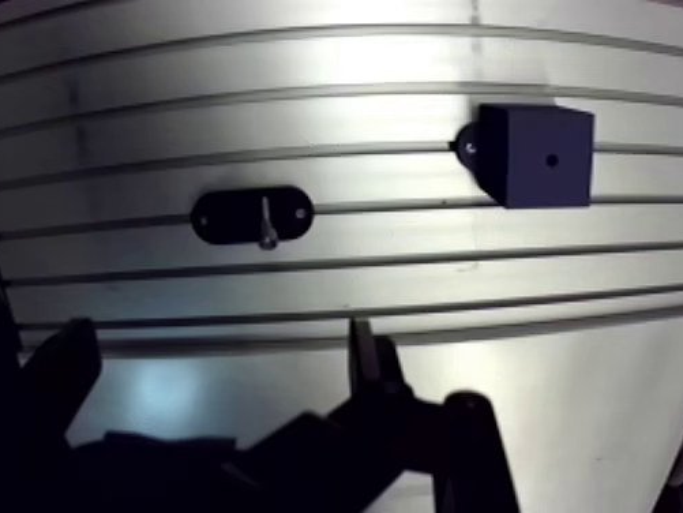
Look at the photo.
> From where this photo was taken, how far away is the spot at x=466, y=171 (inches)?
Looks like 17.3 inches.
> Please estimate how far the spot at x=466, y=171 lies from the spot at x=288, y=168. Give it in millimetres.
About 153 millimetres.
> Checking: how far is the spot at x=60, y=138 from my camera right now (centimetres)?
It's roughly 40.9 centimetres from the lens.
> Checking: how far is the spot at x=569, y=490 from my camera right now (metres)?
Roughly 0.569 metres from the viewpoint.
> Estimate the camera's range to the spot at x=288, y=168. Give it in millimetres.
Somewhere near 433 millimetres.
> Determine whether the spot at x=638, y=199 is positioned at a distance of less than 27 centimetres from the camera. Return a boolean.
False
